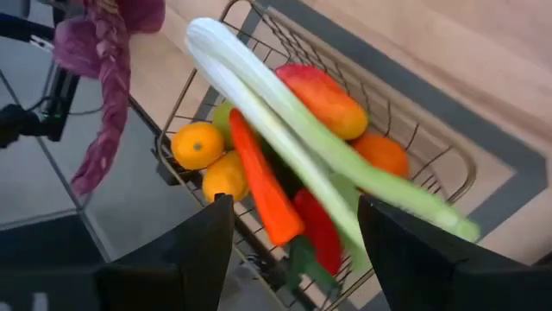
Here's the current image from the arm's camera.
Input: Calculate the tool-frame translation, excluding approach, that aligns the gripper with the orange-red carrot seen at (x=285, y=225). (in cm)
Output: 0.1 cm left, 9.7 cm down.
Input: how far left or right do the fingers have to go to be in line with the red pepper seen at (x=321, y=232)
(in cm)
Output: 3.7 cm right.
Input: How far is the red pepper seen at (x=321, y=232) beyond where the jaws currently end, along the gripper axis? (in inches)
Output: 5.6 in.
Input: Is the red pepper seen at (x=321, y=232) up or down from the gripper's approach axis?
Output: Down.
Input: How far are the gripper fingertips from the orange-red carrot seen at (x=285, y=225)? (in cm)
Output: 16.2 cm.
